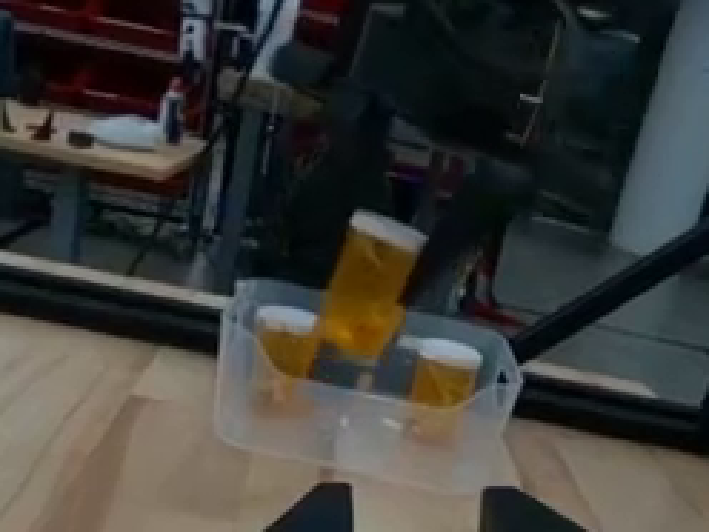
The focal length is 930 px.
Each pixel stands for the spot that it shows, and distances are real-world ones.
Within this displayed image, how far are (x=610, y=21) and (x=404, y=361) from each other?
27.8cm

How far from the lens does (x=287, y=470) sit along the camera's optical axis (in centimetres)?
57.8

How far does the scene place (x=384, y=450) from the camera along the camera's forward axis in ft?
1.929

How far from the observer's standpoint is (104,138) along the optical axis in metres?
2.128

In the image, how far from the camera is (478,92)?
0.460m

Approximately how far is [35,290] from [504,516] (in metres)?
0.715

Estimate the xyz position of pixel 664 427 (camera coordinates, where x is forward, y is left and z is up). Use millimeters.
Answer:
(764, -259, -135)

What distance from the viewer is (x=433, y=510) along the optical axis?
57.4 cm

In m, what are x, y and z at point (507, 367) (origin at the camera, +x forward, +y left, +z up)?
(0.612, -0.101, -0.068)

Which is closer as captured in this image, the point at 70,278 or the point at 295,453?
the point at 295,453

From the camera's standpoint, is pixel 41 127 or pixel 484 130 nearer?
pixel 484 130

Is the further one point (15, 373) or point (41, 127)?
point (41, 127)

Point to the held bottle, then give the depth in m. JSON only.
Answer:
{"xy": [373, 281], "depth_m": 0.497}

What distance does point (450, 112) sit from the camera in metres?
0.462

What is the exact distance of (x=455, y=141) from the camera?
46.7 centimetres

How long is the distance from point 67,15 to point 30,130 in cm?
141.0

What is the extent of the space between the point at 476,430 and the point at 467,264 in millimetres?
145

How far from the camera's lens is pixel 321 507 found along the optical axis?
9.6 cm
